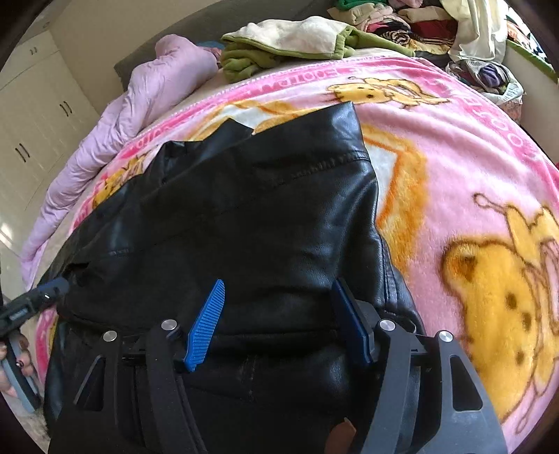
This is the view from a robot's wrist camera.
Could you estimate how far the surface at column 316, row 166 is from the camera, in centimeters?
Roughly 15.4 centimeters.

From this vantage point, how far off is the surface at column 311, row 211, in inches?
Roughly 5.6 inches.

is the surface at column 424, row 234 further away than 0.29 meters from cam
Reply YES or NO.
NO.

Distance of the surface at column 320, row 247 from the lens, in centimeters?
Roughly 13.0 centimeters.

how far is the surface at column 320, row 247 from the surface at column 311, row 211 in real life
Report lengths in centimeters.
Roughly 2.6 centimeters.

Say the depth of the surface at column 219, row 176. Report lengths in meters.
Roughly 0.182 meters.

